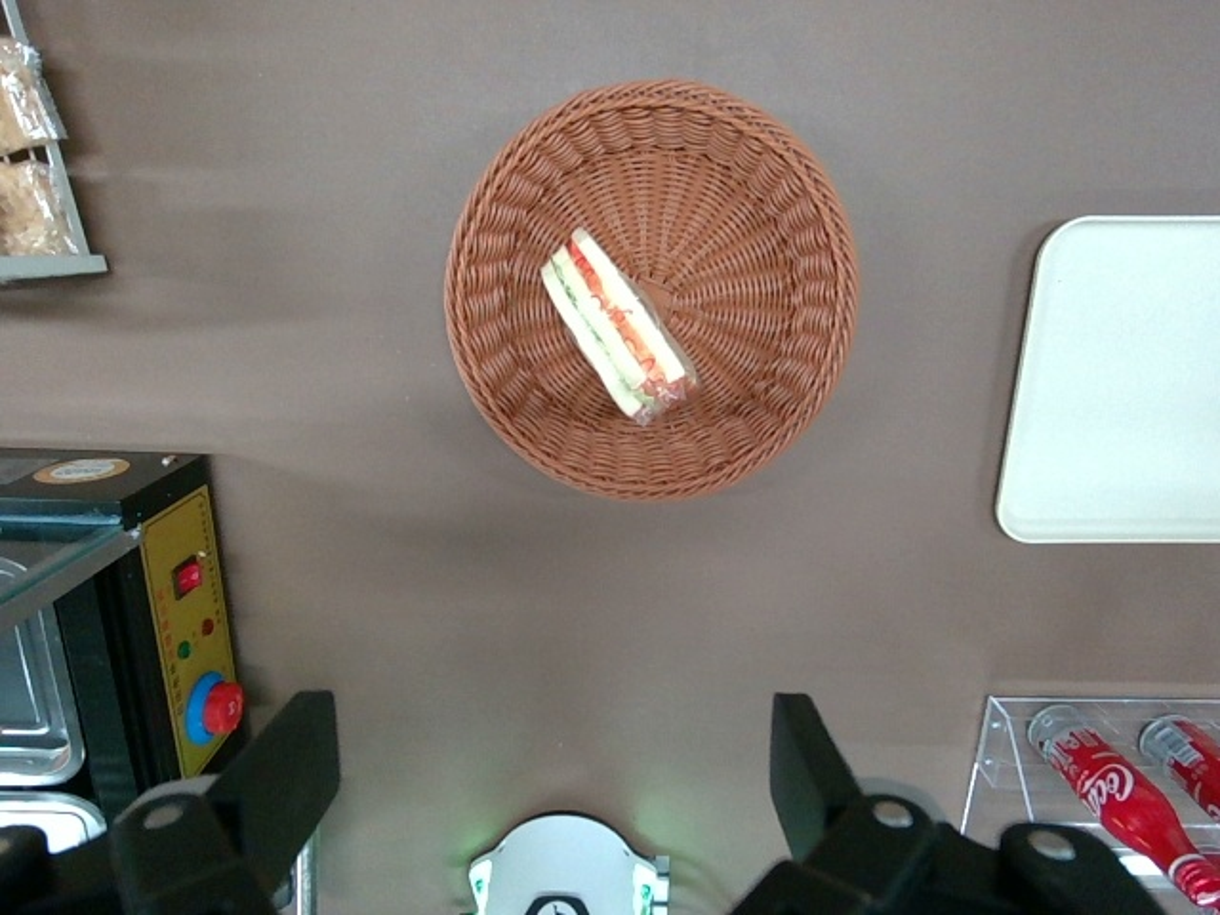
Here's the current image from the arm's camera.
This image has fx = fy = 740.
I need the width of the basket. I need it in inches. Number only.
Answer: 11
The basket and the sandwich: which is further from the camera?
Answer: basket
